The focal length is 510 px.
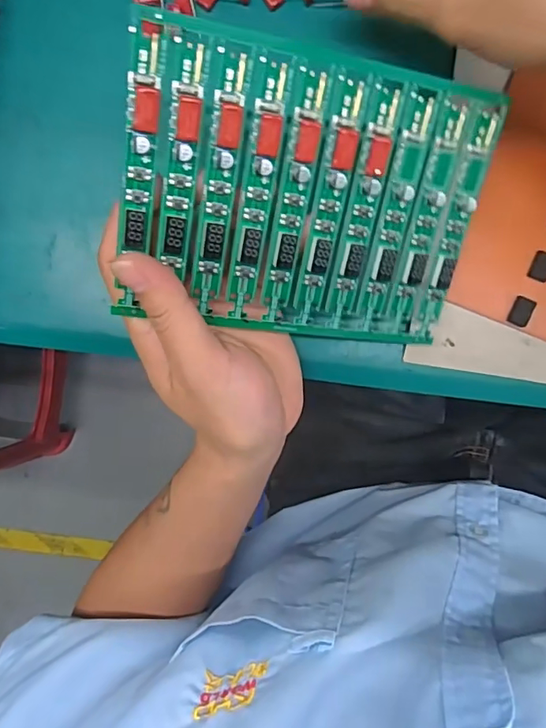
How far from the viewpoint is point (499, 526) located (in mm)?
374

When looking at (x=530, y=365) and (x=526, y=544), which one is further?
(x=526, y=544)

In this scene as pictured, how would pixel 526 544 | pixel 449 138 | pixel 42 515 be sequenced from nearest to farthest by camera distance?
pixel 449 138 < pixel 526 544 < pixel 42 515

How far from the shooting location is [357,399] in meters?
0.511

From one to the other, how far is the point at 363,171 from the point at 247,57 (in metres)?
0.068

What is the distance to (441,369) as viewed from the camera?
29.5 centimetres

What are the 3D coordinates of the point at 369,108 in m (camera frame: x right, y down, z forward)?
(0.041, -0.110, 0.217)

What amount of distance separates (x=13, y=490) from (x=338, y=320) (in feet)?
3.440

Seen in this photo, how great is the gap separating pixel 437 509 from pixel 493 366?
147 mm

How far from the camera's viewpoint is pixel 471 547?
35.1 centimetres

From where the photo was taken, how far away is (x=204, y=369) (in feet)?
0.725

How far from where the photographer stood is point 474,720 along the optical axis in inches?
8.80

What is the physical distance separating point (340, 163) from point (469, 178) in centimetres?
6.7

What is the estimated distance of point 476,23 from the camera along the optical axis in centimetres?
19.9

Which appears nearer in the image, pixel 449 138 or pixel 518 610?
pixel 449 138

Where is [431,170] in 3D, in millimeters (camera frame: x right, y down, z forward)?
(74, -89, 235)

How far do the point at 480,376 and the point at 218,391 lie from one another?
16.1 cm

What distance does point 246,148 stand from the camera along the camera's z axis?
21.3 cm

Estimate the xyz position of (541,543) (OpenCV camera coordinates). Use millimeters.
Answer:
(197, 131, 379)

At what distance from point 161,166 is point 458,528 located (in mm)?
314

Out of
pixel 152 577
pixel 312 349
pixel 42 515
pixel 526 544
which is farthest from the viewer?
pixel 42 515

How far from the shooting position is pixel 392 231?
0.242 metres

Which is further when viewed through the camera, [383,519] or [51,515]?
[51,515]
